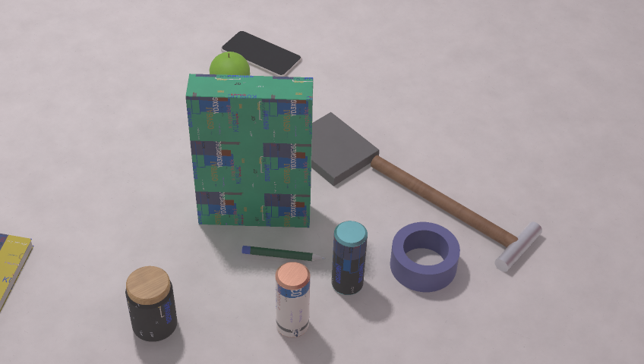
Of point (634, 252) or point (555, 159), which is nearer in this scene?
point (634, 252)

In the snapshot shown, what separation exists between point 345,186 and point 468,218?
23.1 centimetres

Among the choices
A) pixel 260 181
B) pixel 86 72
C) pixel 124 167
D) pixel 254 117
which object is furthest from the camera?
pixel 86 72

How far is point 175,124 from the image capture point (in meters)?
1.922

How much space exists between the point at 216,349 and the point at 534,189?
25.85 inches

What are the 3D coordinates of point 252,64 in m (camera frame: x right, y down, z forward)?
(-0.142, -0.239, 2.041)

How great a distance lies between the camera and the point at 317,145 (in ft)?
6.101

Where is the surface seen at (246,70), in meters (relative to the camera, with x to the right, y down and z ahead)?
(-0.147, -0.217, 1.955)

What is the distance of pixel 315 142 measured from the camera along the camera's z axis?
73.48 inches

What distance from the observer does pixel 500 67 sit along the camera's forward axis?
6.757 ft

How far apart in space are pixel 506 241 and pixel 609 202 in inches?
9.20

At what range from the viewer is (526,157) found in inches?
74.16

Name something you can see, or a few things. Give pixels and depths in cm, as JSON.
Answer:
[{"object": "jar", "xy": [151, 303], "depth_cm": 150.8}, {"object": "hammer", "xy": [465, 214], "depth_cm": 175.1}]

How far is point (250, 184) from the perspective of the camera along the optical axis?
1673mm

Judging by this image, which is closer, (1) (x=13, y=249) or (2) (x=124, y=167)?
(1) (x=13, y=249)

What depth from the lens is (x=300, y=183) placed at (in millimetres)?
1669

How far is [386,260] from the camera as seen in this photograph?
67.17 inches

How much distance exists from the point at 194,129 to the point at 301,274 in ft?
0.951
